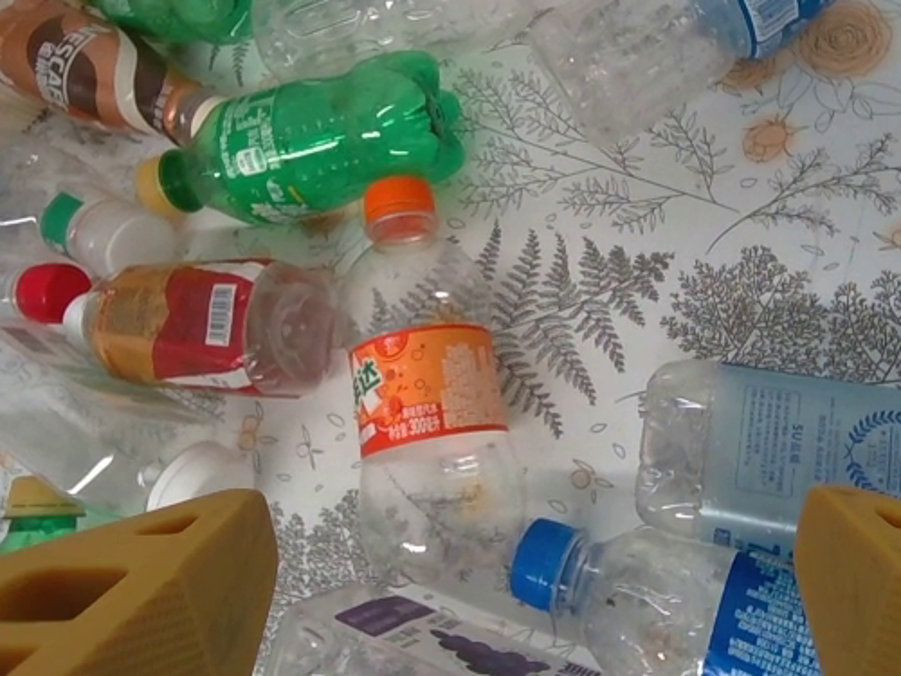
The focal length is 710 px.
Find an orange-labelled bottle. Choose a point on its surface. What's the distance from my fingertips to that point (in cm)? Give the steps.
Where the fingertips would meet: pixel (536, 524), depth ≈ 9.4 cm
Orange-labelled bottle: pixel (426, 411), depth ≈ 25.4 cm
Forward = object depth − fingertip depth = 25.4 − 9.4 = 16.0 cm
Right of the fingertips ≈ -3.8 cm
Down from the fingertips ≈ 1.8 cm
Distance = √(forward² + right² + down²) = √(16.0² + (-3.8)² + 1.8²) = 16.5 cm
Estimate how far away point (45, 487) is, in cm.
31.6
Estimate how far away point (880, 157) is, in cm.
28.7
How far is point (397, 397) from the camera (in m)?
0.26
